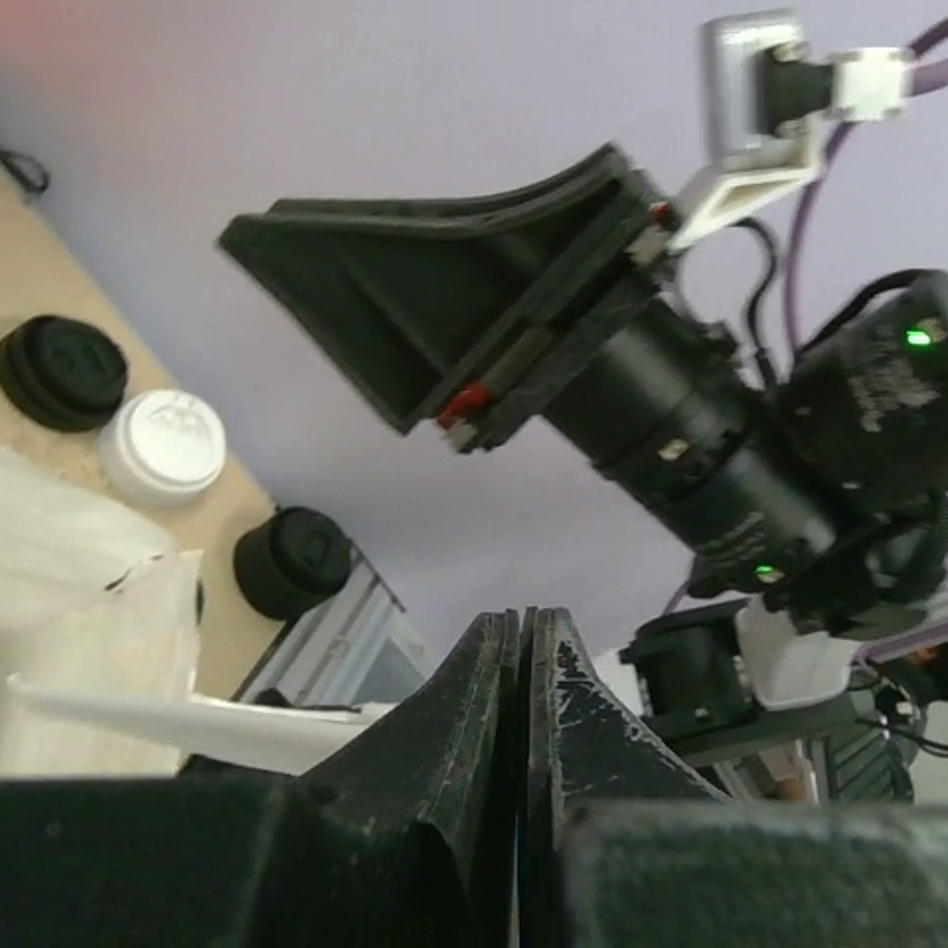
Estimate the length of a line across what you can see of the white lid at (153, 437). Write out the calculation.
True size ≈ 8.6 cm
Edge pixels: (123, 407), (204, 488)
Size in the image = √((204 − 123)² + (488 − 407)²) = 115 px
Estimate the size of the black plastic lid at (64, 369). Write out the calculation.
True size ≈ 8.4 cm
Edge pixels: (23, 411), (101, 333)
Size in the image = √((101 − 23)² + (411 − 333)²) = 110 px
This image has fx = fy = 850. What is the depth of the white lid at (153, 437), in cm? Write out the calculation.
Depth = focal length × true size ÷ size in the image = 850 × 8.6 ÷ 115 = 63.6 cm
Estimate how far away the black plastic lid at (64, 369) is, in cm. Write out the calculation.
Depth = focal length × true size ÷ size in the image = 850 × 8.4 ÷ 110 = 64.9 cm
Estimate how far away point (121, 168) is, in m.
0.717
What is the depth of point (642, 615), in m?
0.842
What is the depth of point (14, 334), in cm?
61.6
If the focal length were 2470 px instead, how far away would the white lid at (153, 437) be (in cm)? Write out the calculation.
Depth = focal length × true size ÷ size in the image = 2470 × 8.6 ÷ 115 = 184.7 cm
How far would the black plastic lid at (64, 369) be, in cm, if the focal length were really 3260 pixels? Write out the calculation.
Depth = focal length × true size ÷ size in the image = 3260 × 8.4 ÷ 110 = 248.9 cm
